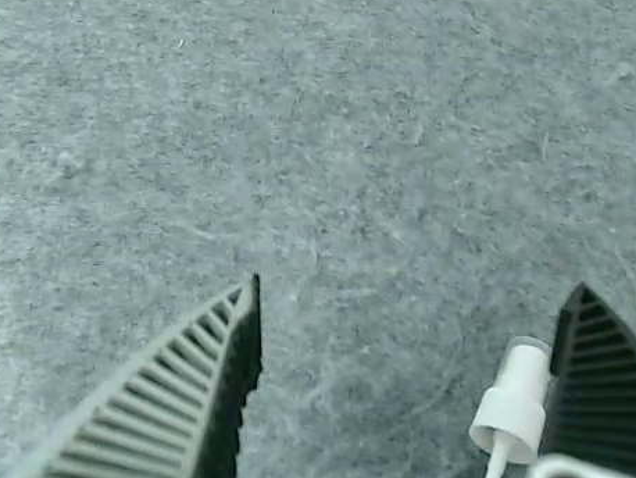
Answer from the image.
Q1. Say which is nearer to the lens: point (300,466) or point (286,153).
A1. It's point (300,466).

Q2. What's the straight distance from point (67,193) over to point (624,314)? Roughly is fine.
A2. Just about 24 centimetres.

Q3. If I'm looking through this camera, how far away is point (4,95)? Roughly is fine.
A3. About 29 centimetres from the camera.

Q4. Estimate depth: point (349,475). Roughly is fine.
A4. It's 22 centimetres away.

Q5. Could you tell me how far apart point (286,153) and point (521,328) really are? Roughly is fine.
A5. Approximately 13 centimetres.

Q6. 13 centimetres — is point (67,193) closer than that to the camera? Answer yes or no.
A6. No

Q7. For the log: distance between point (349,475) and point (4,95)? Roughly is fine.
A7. Roughly 22 centimetres in a straight line.

